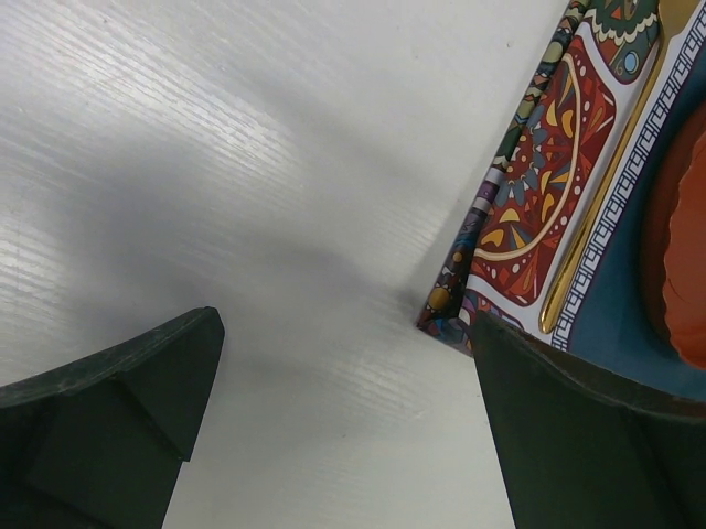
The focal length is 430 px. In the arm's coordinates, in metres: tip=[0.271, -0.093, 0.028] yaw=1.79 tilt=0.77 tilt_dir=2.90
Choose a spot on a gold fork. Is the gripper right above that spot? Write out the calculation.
Gold fork: at (670, 19)
Spot straight below the gripper: (328, 302)
Gap right in the picture ≈ 0.168 m
Gap up in the picture ≈ 0.119 m
Picture right, in the arm's axes = (cos(yaw), sin(yaw)) = (cos(1.79), sin(1.79)) = (-0.217, 0.976)
Picture up, in the arm's axes = (-sin(yaw), cos(yaw)) = (-0.976, -0.217)
Move = gap right × picture right + gap up × picture up = 0.168 × (-0.217, 0.976) + 0.119 × (-0.976, -0.217) = (-0.153, 0.138) m
Target = tip + move = (0.271, -0.093) + (-0.153, 0.138) = (0.118, 0.045) m
Length of the move = √((-0.153)² + 0.138²) = 0.206 m
Lined up (within 0.02 m)? 0.206 ≥ 0.02, so no
